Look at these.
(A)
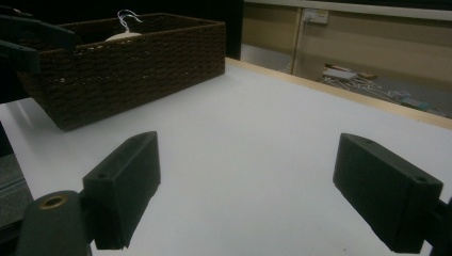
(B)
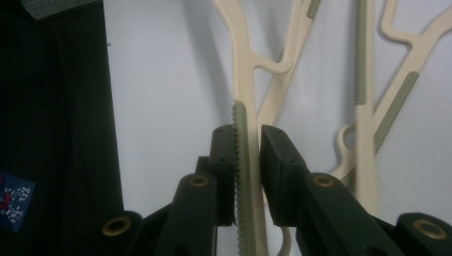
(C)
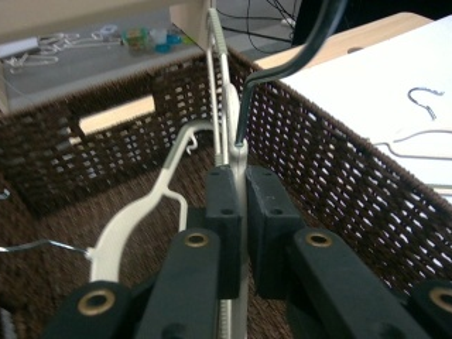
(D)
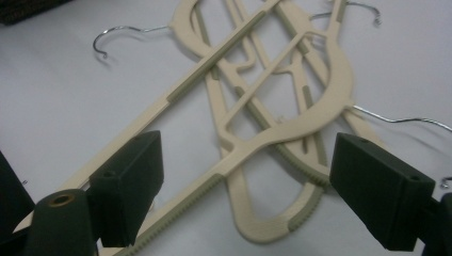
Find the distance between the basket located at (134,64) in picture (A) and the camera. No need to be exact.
16in or so.
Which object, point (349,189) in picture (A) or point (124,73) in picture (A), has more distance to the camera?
Looks like point (124,73) in picture (A).
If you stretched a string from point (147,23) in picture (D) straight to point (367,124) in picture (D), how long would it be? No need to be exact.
approx 10in
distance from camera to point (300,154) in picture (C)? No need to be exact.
It's about 12in away.
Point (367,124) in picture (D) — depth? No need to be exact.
Close to 7in.
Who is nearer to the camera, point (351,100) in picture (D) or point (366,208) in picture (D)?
point (366,208) in picture (D)
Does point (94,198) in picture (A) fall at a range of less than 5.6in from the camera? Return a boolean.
true
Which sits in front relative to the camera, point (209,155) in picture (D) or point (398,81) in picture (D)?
Closer: point (209,155) in picture (D)
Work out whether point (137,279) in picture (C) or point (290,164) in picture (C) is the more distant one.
Farther: point (290,164) in picture (C)
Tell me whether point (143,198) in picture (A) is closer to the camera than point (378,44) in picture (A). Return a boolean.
true
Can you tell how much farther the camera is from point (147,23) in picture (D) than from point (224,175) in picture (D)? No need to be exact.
Point (147,23) in picture (D) is farther by 4in.
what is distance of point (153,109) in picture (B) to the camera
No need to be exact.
Maybe 7in.
